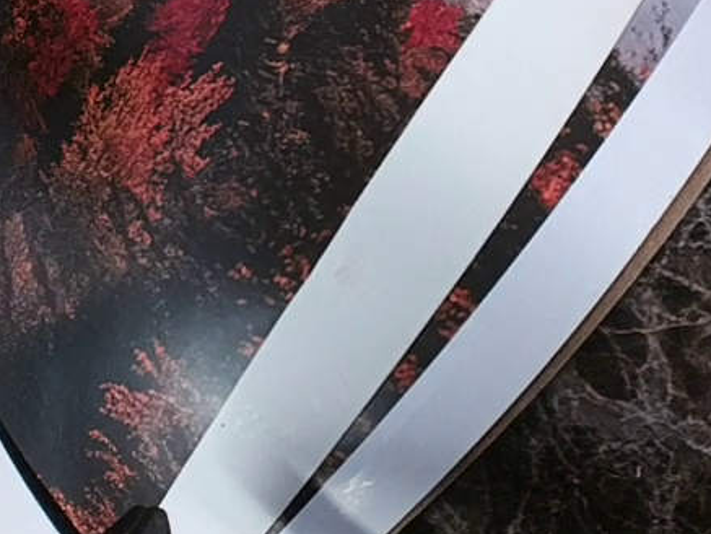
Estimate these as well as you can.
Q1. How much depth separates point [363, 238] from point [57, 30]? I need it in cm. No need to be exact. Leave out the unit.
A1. 4

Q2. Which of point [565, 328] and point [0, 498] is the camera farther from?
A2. point [0, 498]

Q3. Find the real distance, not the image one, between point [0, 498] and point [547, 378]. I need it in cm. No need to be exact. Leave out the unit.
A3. 18

